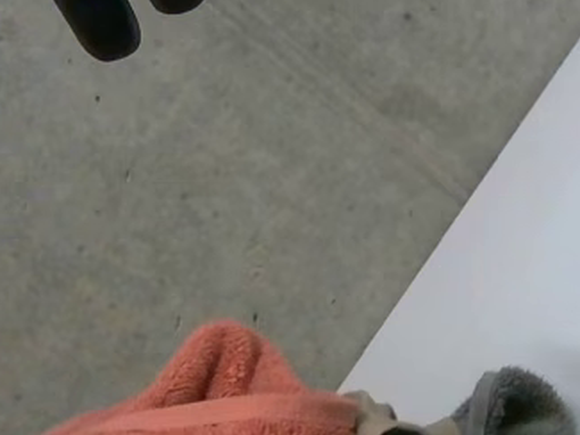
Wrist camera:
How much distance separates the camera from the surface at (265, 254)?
The depth of the surface at (265, 254) is 0.630 m.
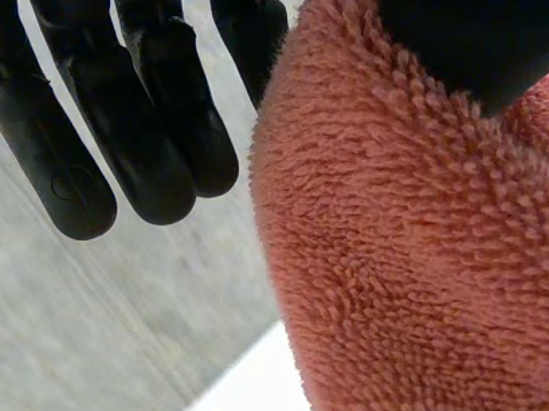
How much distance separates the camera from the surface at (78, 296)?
The depth of the surface at (78, 296) is 0.615 m.
